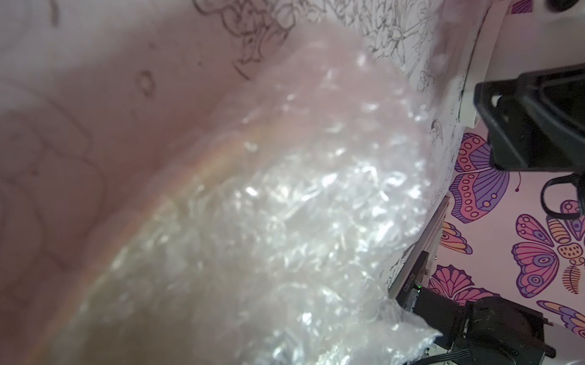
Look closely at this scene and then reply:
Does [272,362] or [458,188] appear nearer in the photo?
[272,362]

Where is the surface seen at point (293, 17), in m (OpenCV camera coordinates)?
(0.000, -0.043, 0.076)

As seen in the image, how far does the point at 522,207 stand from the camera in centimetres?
57.9

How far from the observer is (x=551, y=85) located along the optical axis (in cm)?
17.8

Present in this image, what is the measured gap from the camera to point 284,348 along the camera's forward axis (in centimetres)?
6.6

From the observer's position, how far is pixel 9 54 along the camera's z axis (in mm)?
34

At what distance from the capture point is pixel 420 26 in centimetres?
16.4

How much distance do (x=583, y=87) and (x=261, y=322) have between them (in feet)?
0.76

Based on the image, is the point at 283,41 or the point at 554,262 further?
the point at 554,262

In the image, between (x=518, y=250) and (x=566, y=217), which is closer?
(x=566, y=217)

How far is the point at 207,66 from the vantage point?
0.192ft

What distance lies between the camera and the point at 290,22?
0.250ft

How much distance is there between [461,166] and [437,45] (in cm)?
49.1

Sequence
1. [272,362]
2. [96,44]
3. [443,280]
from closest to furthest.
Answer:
[96,44]
[272,362]
[443,280]

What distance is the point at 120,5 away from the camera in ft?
0.14

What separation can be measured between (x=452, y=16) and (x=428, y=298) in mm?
352

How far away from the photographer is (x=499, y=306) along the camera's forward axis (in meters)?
0.39

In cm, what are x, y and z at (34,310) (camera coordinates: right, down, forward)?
(-4.4, 2.0, 4.3)

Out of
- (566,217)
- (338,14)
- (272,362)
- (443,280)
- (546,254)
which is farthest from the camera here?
(443,280)

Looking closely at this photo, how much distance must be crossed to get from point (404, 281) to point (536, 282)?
15.46 inches

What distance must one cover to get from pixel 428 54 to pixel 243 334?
190mm

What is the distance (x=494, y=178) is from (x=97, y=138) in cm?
69.4

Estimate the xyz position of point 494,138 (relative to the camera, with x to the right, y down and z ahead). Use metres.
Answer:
(0.143, -0.030, 0.212)
